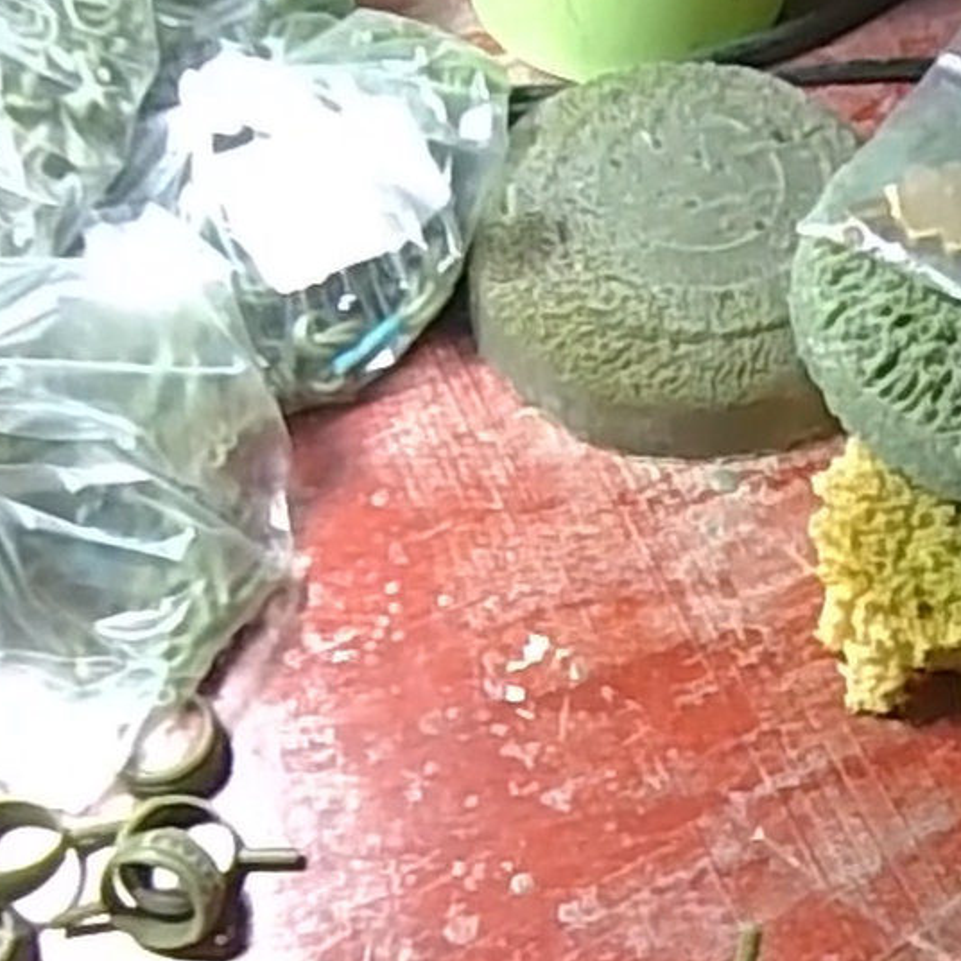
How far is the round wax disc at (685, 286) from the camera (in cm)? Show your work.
Endpoints: (663, 63), (663, 458)
True span ≈ 9.8 cm
Apparent span = 458 - 63 = 395 px
Focal length ≈ 1340 px
Distance = focal length · true span / apparent span = 1340 · 9.8 / 395 = 33.2 cm
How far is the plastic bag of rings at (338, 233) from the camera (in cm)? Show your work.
Endpoints: (240, 306), (510, 71)
True span ≈ 8.7 cm
Apparent span = √((510 - 240)² + (306 - 71)²) = 358 px
Distance = focal length · true span / apparent span = 1340 · 8.7 / 358 = 32.6 cm
